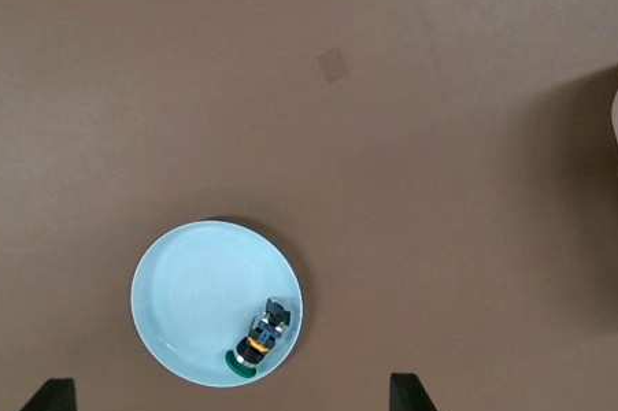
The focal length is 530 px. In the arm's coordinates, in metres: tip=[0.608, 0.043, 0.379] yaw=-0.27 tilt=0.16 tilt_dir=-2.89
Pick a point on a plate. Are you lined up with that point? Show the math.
Plate: at (206, 278)
Where the gripper would land: (312, 182)
Gap right in the image ≈ -0.115 m
Gap up in the image ≈ -0.105 m
Image right, in the arm's axes = (cos(yaw), sin(yaw)) = (cos(-0.27), sin(-0.27)) = (0.964, -0.267)
Image up, in the arm's axes = (-sin(yaw), cos(yaw)) = (0.267, 0.964)
Move = gap right × image right + gap up × image up = -0.115 × (0.964, -0.267) + (-0.105) × (0.267, 0.964) = (-0.139, -0.071) m
Goal = tip + move = (0.608, 0.043) + (-0.139, -0.071) = (0.469, -0.028) m
Distance to move = √((-0.139)² + (-0.071)²) = 0.156 m
Lined up (within 0.02 m)? 0.156 ≥ 0.02, so no
